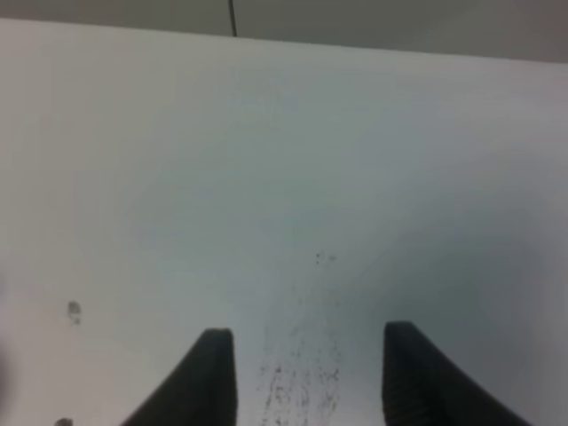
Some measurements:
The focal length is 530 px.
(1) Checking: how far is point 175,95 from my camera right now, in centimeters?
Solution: Point 175,95 sits about 37.5cm away.
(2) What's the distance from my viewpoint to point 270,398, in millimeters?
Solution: Depth: 319mm.
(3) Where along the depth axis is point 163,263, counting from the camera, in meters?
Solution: That's 0.342m.
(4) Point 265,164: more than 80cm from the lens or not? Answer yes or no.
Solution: no
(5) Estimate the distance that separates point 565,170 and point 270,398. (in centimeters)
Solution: approx 23.9cm
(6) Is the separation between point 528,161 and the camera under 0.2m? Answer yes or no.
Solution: no
